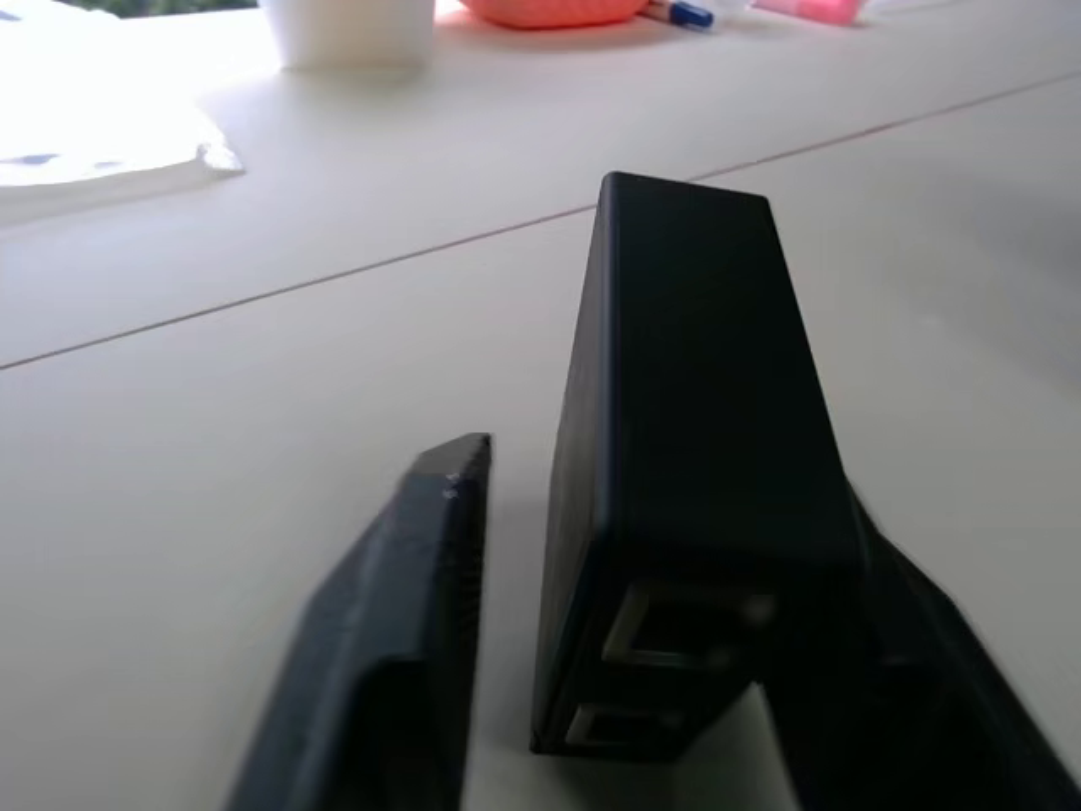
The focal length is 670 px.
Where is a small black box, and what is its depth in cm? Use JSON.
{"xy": [703, 522], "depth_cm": 6.1}
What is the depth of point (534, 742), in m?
0.086
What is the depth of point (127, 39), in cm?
36.6
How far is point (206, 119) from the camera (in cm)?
28.1
